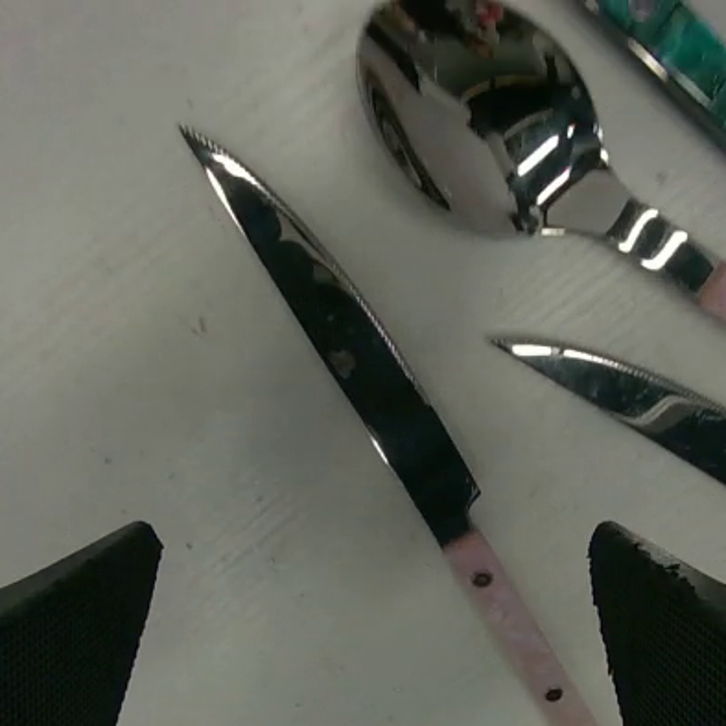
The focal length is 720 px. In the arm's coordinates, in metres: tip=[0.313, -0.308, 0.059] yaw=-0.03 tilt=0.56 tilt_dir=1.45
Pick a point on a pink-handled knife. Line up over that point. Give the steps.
Pink-handled knife: pixel (406, 432)
Spot straight below the gripper: (361, 490)
Gap right in the picture ~ 0.011 m
Gap up in the picture ~ 0.017 m
Picture right, in the arm's axes = (cos(yaw), sin(yaw)) = (cos(-0.03), sin(-0.03)) = (1.000, -0.030)
Picture up, in the arm's axes = (-sin(yaw), cos(yaw)) = (0.030, 1.000)
Move = gap right * picture right + gap up * picture up = 0.011 * (1.000, -0.030) + 0.017 * (0.030, 1.000) = (0.012, 0.017) m
New position = tip + move = (0.313, -0.308) + (0.012, 0.017) = (0.325, -0.291) m
Length of the move = sqrt(0.012**2 + 0.017**2) = 0.021 m
Already lined up (within 0.02 m)? 0.021 >= 0.02, so no
